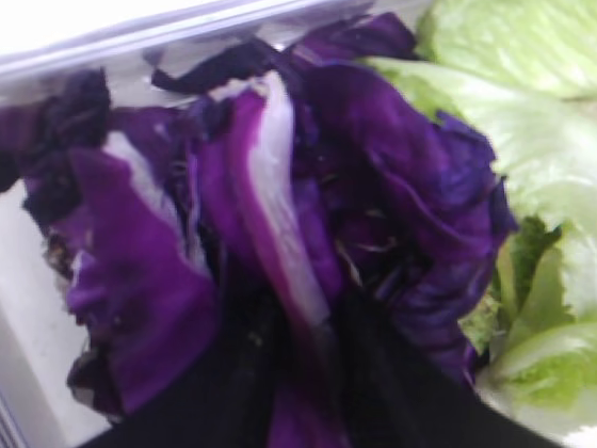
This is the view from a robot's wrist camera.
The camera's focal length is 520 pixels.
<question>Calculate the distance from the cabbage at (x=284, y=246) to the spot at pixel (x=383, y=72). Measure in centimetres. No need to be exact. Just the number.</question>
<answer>4</answer>
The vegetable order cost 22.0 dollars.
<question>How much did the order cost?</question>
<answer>The vegetable order cost 22.0 dollars.</answer>
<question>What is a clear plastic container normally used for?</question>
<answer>It is normally used for holding and storing things such as food.</answer>
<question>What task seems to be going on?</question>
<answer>The gripper seems to be picking up leafy vegetables from a container.</answer>
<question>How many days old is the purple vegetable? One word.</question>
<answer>Unknown</answer>
